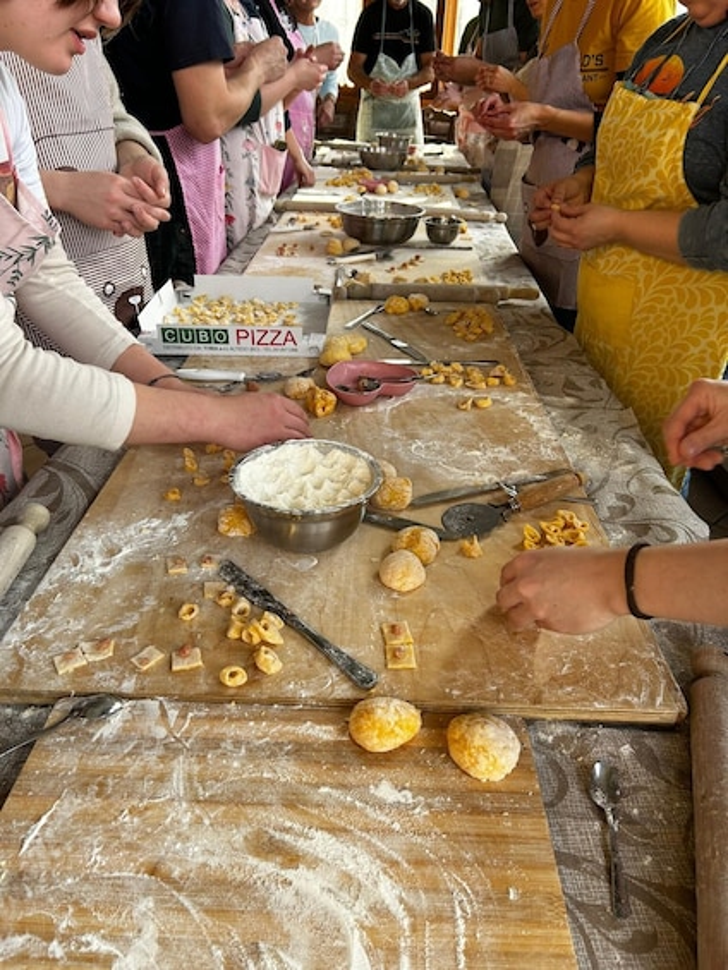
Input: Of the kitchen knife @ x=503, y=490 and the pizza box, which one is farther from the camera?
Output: the pizza box
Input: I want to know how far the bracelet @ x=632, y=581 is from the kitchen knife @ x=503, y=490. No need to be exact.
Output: 33 cm
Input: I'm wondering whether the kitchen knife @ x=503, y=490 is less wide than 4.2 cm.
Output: yes
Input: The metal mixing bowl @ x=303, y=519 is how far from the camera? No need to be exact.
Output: 110 cm
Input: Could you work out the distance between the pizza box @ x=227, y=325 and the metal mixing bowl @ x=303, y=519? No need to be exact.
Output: 69 cm
